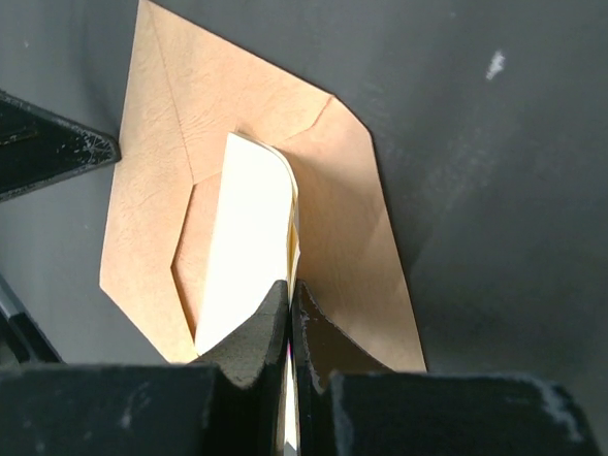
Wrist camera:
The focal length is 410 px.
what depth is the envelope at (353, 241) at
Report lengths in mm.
Roughly 135 mm from the viewpoint.
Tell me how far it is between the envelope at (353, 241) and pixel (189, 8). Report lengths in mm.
Roughly 113 mm.
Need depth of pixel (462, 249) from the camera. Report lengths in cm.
Maybe 11.4 cm.
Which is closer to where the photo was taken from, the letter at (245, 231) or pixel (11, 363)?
The letter at (245, 231), it seems.
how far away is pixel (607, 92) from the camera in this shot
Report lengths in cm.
It's roughly 8.8 cm from the lens.
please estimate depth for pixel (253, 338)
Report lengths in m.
The depth is 0.090 m.
